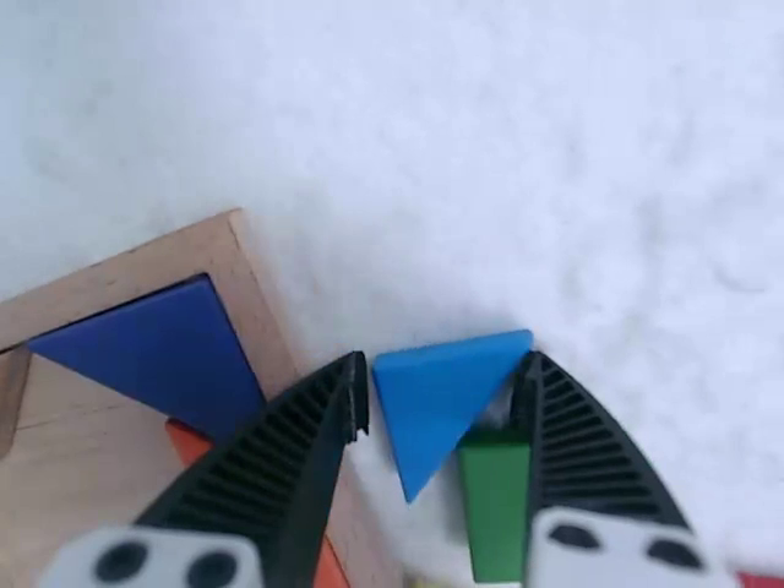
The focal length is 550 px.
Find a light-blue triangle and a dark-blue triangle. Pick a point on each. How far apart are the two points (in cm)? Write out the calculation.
Light-blue triangle: at (431, 396), depth ≈ 11.9 cm
Dark-blue triangle: at (154, 349), depth ≈ 12.0 cm
Difference across the image ≈ 6.1 cm
Depth difference = 12.0 - 11.9 = 0.1 cm
Distance = √(difference across the image² + depth difference²) = √(6.1² + 0.1²) = 6.1 cm
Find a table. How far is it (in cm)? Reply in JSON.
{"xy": [553, 147], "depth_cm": 10.6}
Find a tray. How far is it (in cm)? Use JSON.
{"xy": [255, 279], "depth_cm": 11.7}
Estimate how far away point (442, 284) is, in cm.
11.6
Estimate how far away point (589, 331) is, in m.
0.114
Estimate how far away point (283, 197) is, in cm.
11.5
